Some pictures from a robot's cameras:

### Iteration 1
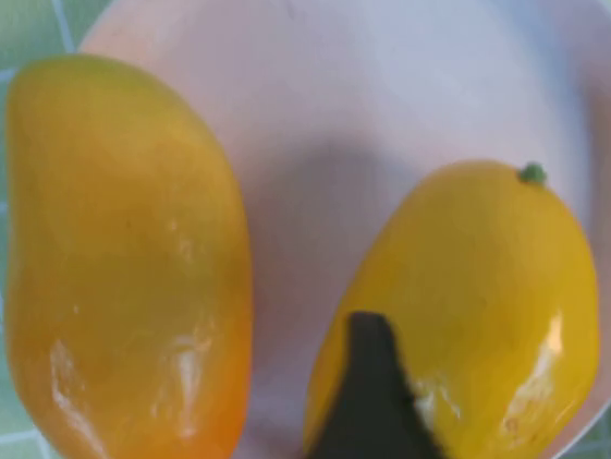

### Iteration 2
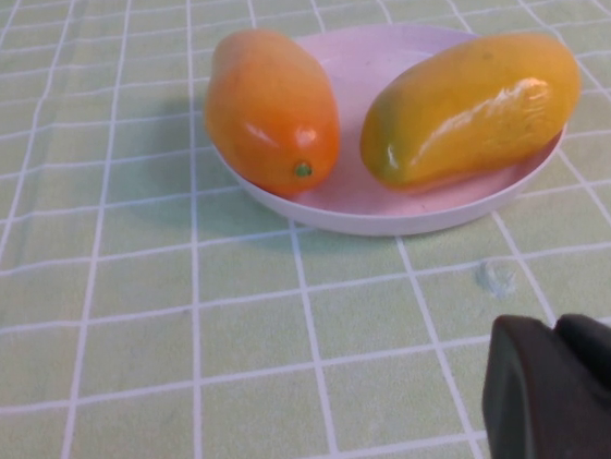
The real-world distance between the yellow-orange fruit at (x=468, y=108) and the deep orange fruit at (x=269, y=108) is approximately 9 cm.
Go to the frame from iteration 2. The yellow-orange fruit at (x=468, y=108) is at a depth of 28 cm.
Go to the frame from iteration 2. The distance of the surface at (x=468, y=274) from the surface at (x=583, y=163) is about 10 cm.
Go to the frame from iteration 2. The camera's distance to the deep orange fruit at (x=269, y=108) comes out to 29 cm.
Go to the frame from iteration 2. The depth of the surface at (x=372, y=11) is 48 cm.
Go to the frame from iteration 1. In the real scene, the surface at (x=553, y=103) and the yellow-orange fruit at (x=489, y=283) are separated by 8 cm, point to point.
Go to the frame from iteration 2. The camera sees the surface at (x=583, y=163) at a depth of 34 cm.
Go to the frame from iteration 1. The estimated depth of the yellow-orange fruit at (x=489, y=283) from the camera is 15 cm.
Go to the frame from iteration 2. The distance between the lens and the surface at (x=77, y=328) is 28 cm.
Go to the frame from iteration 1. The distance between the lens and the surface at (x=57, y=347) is 16 cm.
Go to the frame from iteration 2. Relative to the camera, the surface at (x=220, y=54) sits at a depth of 34 cm.
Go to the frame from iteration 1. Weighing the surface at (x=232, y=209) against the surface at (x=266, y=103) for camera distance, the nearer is the surface at (x=232, y=209).
